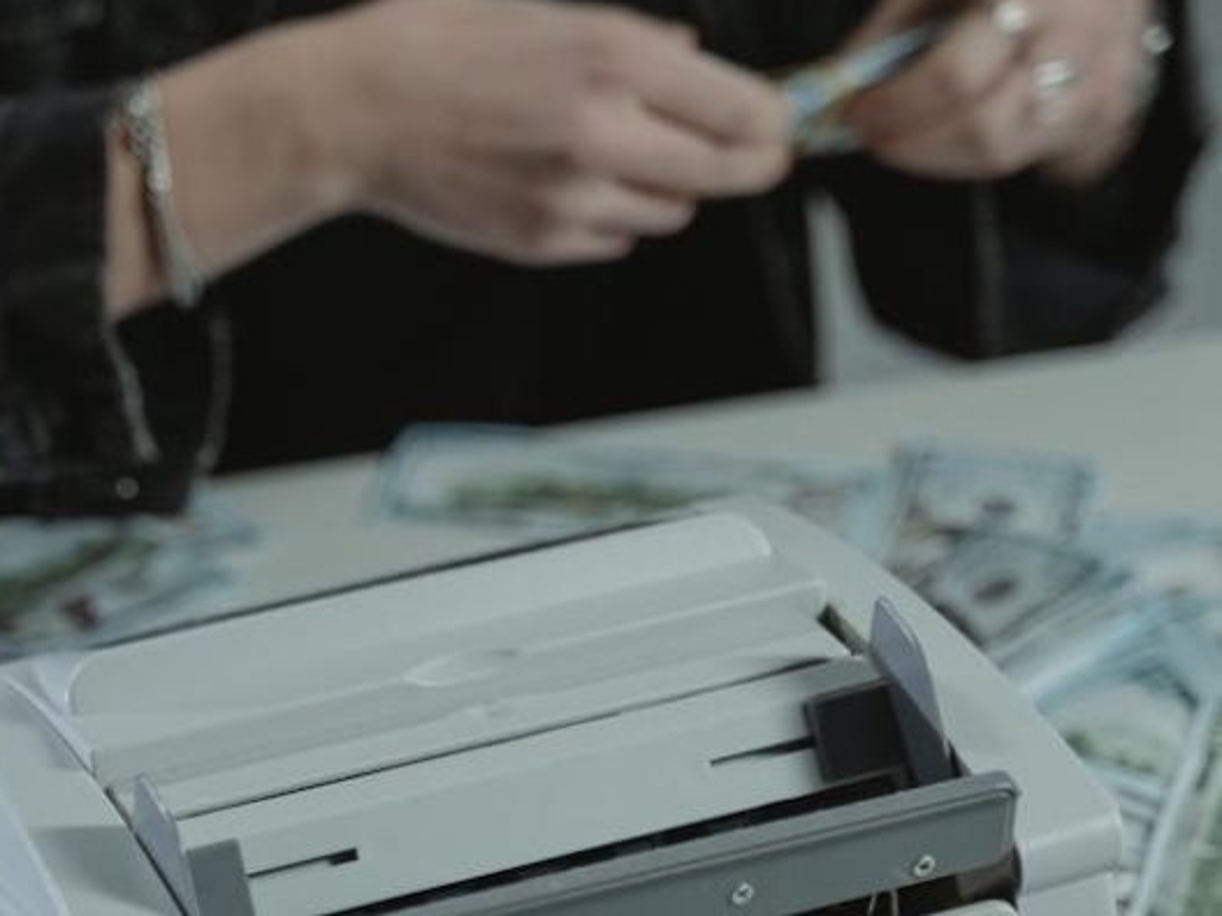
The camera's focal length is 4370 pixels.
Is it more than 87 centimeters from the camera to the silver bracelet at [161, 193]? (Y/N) Y
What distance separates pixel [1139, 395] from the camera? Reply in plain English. Close to 147 centimeters.
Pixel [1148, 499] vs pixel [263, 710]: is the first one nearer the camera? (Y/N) N
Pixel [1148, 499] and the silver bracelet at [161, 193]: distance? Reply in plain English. Estimated: 33 centimeters.
